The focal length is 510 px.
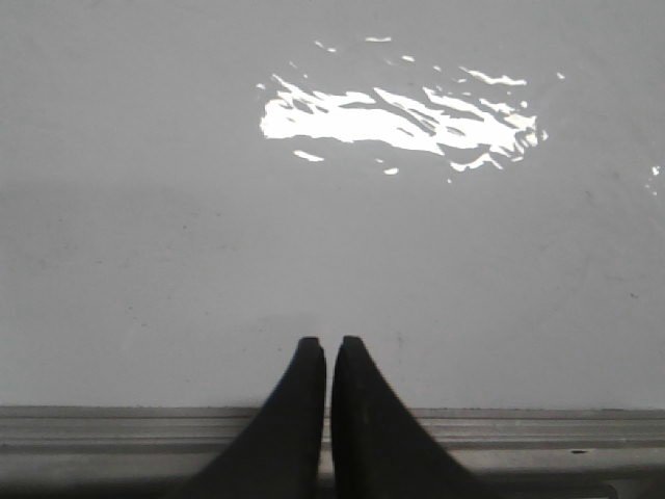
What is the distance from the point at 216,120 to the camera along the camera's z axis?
6.82 inches

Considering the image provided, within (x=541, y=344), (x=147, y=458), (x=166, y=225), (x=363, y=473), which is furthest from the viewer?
(x=541, y=344)

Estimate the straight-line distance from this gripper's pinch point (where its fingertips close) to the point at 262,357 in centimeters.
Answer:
4.7

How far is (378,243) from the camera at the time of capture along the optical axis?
0.18 meters

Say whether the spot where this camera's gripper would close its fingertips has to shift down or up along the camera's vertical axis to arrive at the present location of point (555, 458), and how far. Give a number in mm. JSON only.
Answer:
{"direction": "down", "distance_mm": 38}

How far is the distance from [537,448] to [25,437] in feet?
0.48

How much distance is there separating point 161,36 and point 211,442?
12.7 cm

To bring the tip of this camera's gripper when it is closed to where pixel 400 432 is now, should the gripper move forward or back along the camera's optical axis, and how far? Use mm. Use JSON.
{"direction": "back", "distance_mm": 40}

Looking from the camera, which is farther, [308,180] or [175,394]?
[308,180]

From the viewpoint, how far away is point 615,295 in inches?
7.75

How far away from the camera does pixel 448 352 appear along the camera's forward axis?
17.2 centimetres

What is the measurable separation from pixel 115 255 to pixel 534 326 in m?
0.14

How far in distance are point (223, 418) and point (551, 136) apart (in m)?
0.16

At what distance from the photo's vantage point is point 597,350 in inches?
7.38

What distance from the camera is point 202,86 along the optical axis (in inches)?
6.84

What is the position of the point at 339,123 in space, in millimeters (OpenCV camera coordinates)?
(2, -37, 181)

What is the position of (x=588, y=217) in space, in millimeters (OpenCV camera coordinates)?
(100, -4, 203)

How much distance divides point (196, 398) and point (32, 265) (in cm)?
6.1

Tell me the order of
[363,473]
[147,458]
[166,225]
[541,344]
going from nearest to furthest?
[363,473] < [147,458] < [166,225] < [541,344]

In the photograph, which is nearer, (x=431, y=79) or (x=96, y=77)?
(x=96, y=77)

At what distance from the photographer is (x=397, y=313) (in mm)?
172

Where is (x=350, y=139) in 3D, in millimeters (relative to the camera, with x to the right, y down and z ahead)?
(6, -32, 182)

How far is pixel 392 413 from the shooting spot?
0.269 feet

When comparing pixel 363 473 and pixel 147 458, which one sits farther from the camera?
pixel 147 458

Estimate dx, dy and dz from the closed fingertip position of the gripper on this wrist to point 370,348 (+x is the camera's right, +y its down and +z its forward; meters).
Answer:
(0.013, 0.006, 0.050)

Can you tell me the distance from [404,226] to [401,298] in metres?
0.03

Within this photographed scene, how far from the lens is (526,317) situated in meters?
0.18
